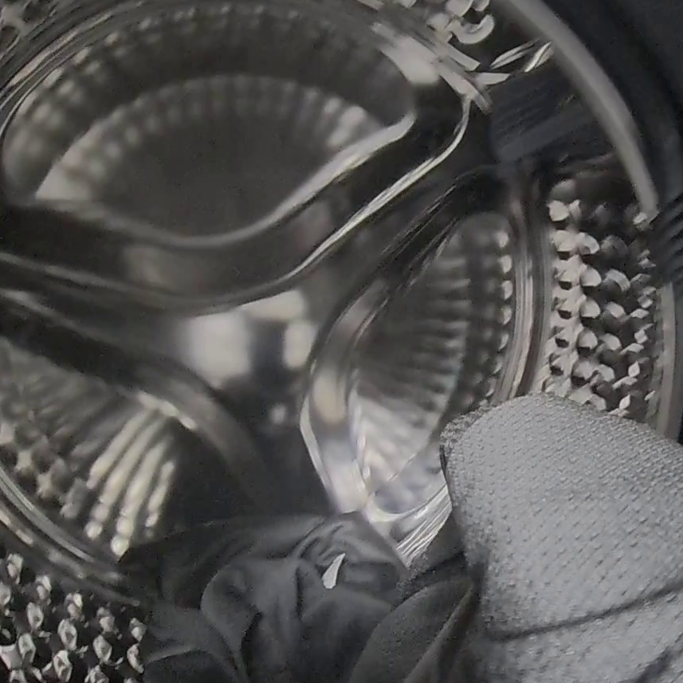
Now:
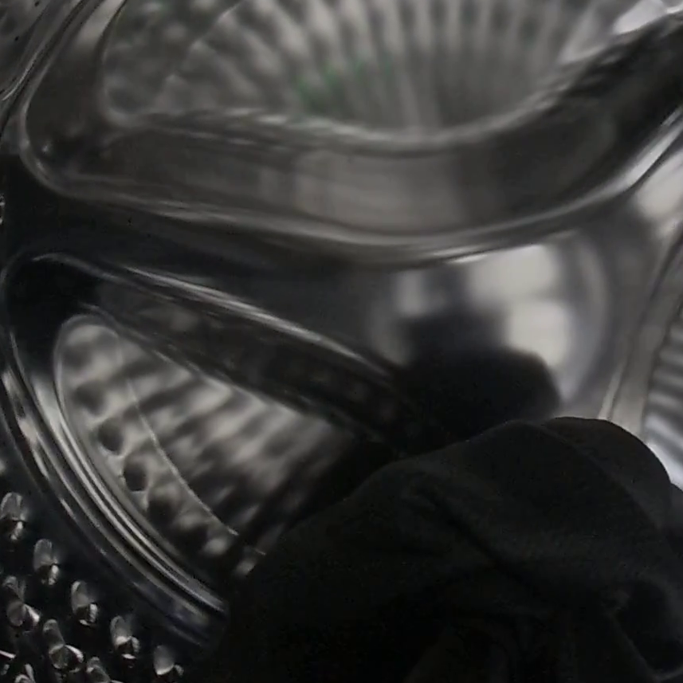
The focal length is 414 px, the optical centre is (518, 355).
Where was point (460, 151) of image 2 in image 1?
[224, 240]
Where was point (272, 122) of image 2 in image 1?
[115, 214]
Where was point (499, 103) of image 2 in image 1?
[251, 206]
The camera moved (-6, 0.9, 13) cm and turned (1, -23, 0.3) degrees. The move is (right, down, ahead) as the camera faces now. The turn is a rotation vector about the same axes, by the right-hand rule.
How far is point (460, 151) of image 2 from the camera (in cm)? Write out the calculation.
In image 1: (224, 240)
Lens distortion: too large to triangulate
Depth ≈ 13.9 cm
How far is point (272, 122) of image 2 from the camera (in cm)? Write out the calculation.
In image 1: (115, 214)
Lens distortion: too large to triangulate
Depth ≈ 13.0 cm
